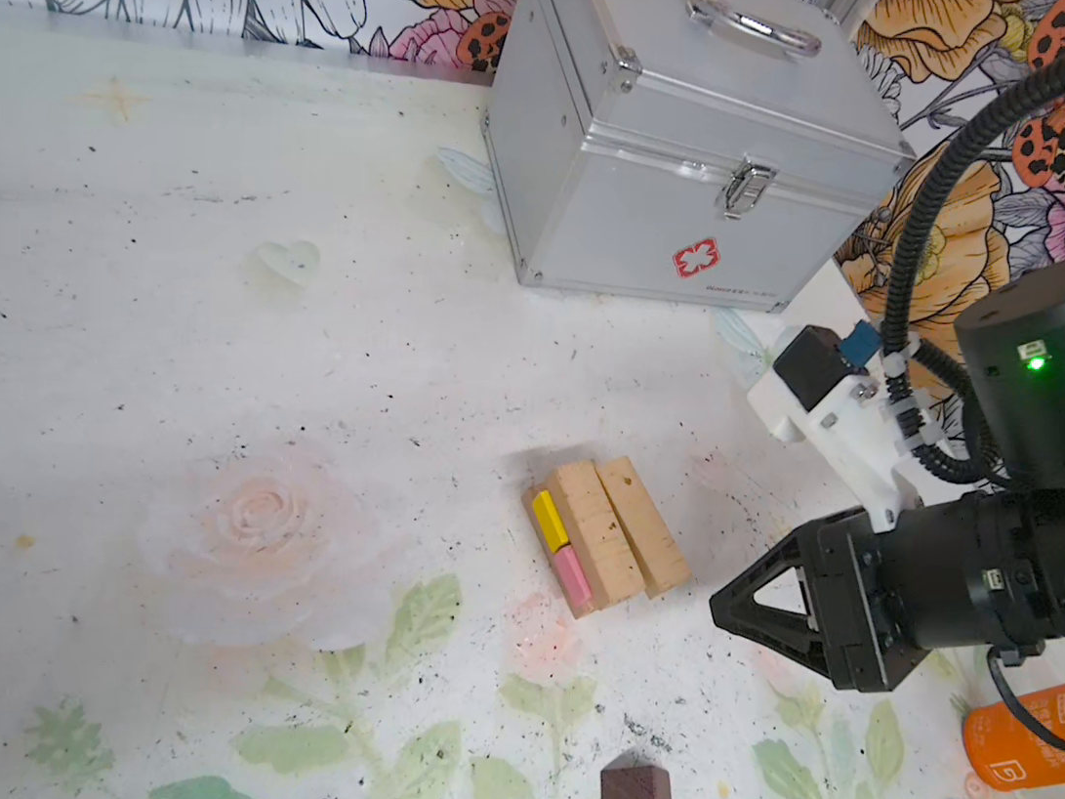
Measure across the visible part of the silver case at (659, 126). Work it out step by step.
Actual size: about 29.5 cm
Edge pixels: (496, 79), (885, 193)
Size in the image = sqrt((885 - 496)^2 + (193 - 79)^2) = 405 px
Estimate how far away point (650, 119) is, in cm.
38.0
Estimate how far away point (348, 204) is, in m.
0.435
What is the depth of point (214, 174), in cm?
40.0
